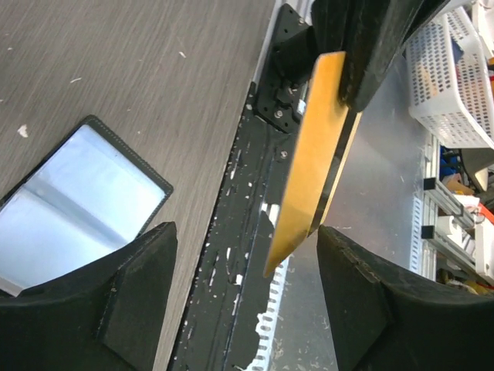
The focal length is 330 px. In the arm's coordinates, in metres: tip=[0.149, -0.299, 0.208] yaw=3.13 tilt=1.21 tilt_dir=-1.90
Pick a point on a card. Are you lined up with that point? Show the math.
Card: pixel (313, 154)
Where the gripper would land if lowered straight down: (243, 227)
Error right in the image ≈ -0.009 m, after correcting for the viewing angle (in raw pixels, the point is right of the landing spot)
Error up in the image ≈ 0.020 m
Image right, in the arm's axes = (cos(yaw), sin(yaw)) = (cos(3.13), sin(3.13)) = (-1.000, 0.012)
Image up, in the arm's axes = (-sin(yaw), cos(yaw)) = (-0.012, -1.000)
Move = error right × image right + error up × image up = -0.009 × (-1.000, 0.012) + 0.020 × (-0.012, -1.000) = (0.009, -0.020) m
Target = tip + move = (0.149, -0.299) + (0.009, -0.020) = (0.158, -0.319) m
Distance to move = √(0.009² + (-0.020)²) = 0.022 m
Lined up (within 0.02 m)? 0.022 ≥ 0.02, so no
